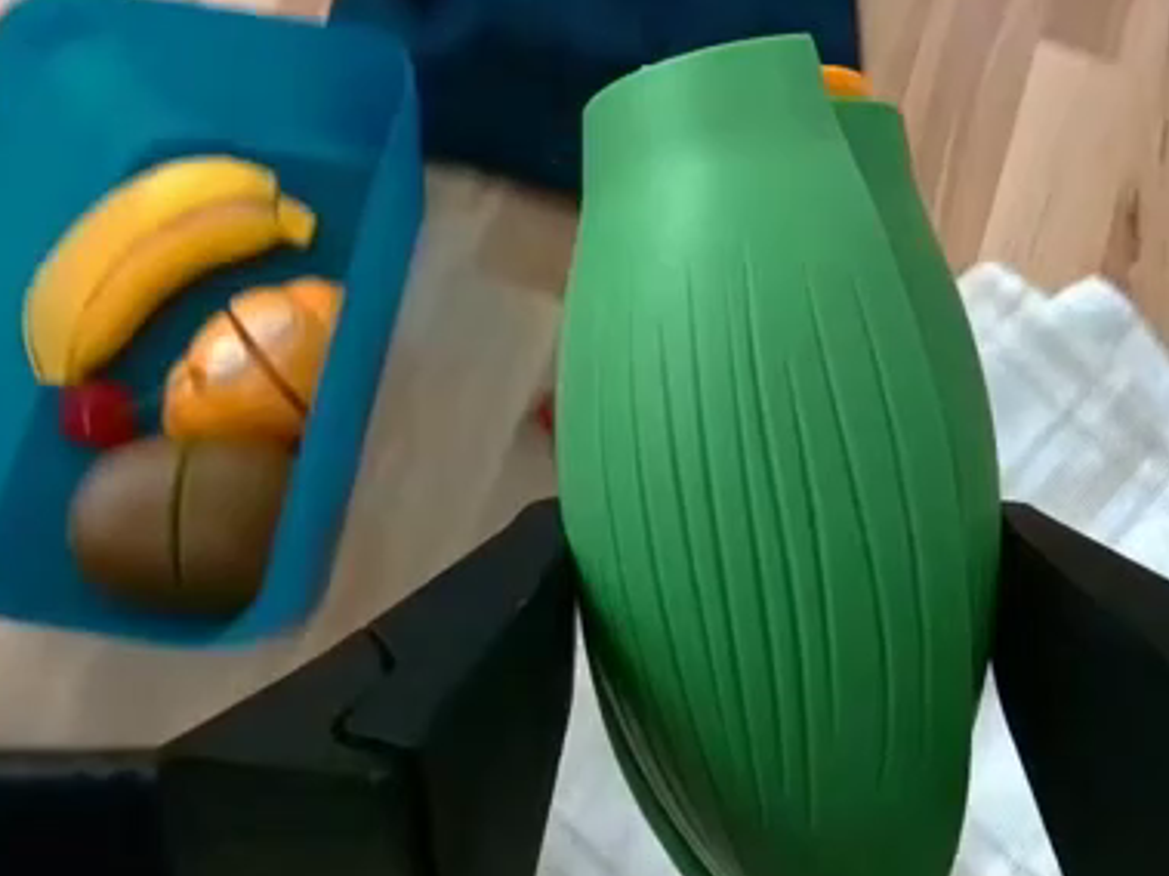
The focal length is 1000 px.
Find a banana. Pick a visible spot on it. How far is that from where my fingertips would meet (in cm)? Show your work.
Where the fingertips would meet: pixel (798, 557), depth ≈ 11.0 cm
Banana: pixel (195, 214), depth ≈ 31.9 cm
Ahead = object depth - fingertip depth = 31.9 - 11.0 = 20.9 cm
Right of the fingertips ≈ -17.4 cm
Down from the fingertips ≈ -7.3 cm
Total distance = √(ahead² + right² + down²) = √(20.9² + (-17.4)² + (-7.3)²) = 28.2 cm
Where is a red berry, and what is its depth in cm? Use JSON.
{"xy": [100, 424], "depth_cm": 30.7}
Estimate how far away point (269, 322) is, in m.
0.30
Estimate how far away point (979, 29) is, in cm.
40.3
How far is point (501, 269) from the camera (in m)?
0.35
